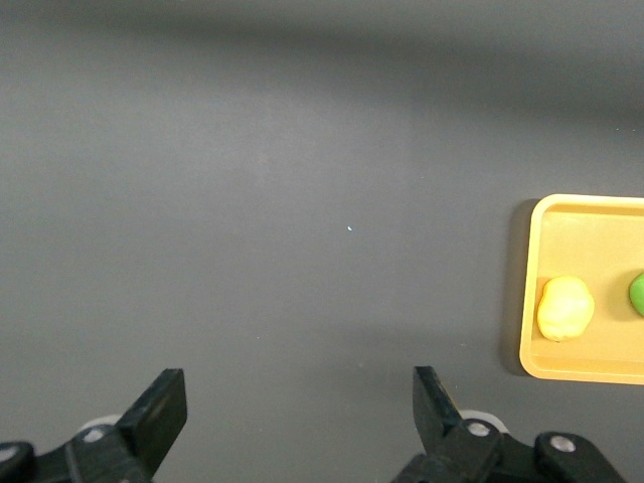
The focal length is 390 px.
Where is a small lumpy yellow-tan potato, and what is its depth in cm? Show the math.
Pixel: (567, 306)
Edges: (556, 340), (575, 276)
Size in the image = sqrt((575 - 556)**2 + (340 - 276)**2) = 67 px
Real size ~ 9.2 cm
Distance from the camera = focal length * real size / size in the image = 390 * 9.2 / 67 = 53.6 cm
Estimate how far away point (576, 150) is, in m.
0.56
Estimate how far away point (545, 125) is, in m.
0.56
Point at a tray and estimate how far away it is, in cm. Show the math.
Pixel: (585, 236)
Edges: (580, 380), (590, 196)
Size in the image = sqrt((590 - 580)**2 + (380 - 196)**2) = 184 px
Real size ~ 26.3 cm
Distance from the camera = focal length * real size / size in the image = 390 * 26.3 / 184 = 55.7 cm
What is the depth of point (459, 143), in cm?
56.5
